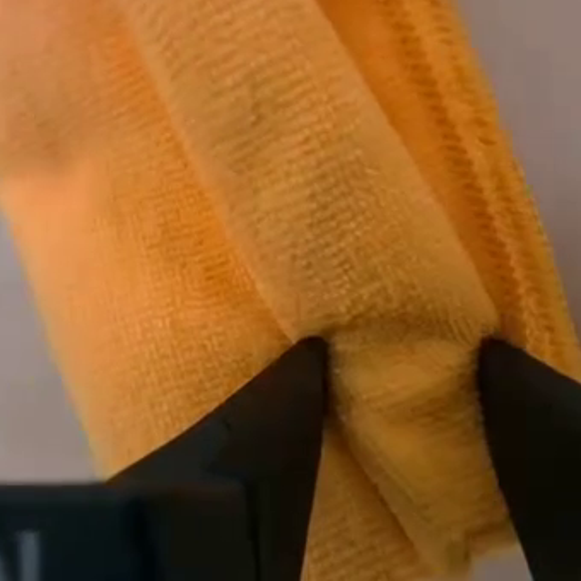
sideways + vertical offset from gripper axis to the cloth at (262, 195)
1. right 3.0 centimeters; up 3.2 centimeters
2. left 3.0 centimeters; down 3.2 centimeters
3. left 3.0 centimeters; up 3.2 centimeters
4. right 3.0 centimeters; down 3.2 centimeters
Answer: 3. left 3.0 centimeters; up 3.2 centimeters
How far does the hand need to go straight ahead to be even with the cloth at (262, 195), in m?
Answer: 0.009 meters
